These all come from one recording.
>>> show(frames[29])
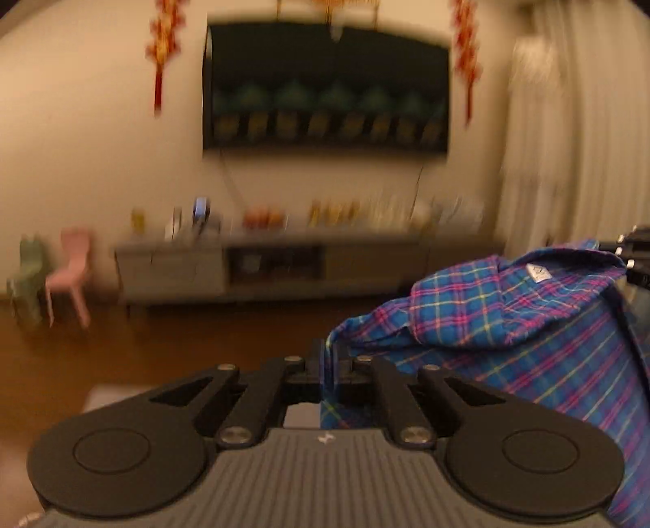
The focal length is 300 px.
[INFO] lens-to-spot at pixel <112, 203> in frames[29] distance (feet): 5.5
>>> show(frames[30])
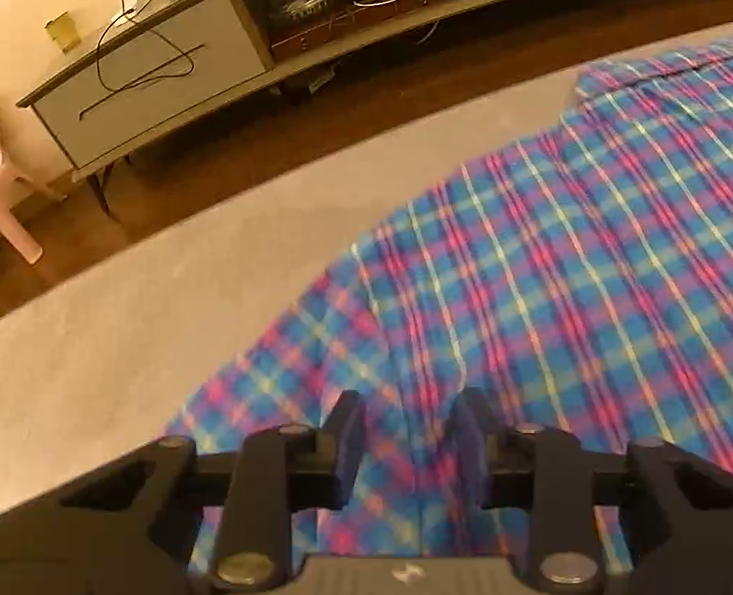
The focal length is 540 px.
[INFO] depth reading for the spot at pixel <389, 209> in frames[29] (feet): 6.2
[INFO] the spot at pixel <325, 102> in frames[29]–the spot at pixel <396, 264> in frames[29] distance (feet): 3.4
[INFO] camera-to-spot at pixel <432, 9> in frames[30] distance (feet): 4.1
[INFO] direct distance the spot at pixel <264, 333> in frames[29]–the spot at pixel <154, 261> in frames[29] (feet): 2.5
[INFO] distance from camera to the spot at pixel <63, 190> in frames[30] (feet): 6.4
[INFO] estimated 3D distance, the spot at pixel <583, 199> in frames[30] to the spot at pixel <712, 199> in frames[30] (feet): 0.2
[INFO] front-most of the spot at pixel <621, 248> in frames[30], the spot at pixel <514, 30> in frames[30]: spot at pixel <621, 248> in frames[30]
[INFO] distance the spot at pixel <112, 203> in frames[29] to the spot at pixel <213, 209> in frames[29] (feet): 2.5
